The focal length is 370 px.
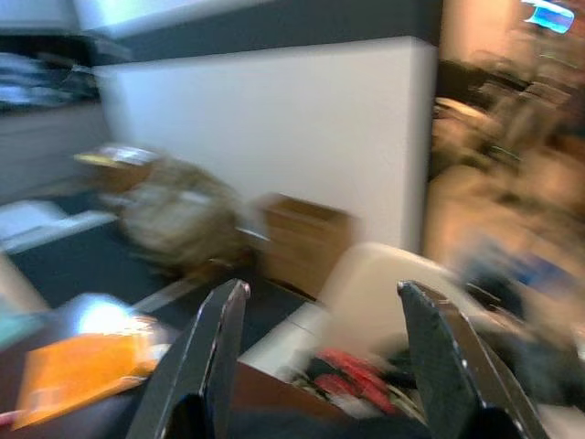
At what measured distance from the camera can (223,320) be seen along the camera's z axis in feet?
0.28

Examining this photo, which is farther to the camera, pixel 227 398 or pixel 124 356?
pixel 124 356

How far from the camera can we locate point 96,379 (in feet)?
1.47

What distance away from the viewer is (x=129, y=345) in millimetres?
491

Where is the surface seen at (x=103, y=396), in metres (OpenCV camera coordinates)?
(-0.218, 0.203, 0.430)

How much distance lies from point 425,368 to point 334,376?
0.62 m

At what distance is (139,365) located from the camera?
0.46m

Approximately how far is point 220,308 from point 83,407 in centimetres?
44.1

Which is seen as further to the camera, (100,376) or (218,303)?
(100,376)

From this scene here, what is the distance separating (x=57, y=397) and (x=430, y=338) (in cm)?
49.4

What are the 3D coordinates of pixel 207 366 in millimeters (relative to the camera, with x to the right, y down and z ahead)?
(-17, 29, 73)

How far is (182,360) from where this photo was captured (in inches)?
3.01

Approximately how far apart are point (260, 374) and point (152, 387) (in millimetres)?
395

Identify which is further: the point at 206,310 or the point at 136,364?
the point at 136,364

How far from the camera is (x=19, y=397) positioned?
441 mm

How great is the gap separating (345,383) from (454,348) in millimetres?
620

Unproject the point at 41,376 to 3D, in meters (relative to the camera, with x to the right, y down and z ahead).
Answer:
(-0.314, 0.195, 0.467)

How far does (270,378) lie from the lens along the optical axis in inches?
17.21

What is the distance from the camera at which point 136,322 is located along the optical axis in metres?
0.54

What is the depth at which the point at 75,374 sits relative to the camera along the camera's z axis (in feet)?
1.51

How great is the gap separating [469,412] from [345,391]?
616 mm
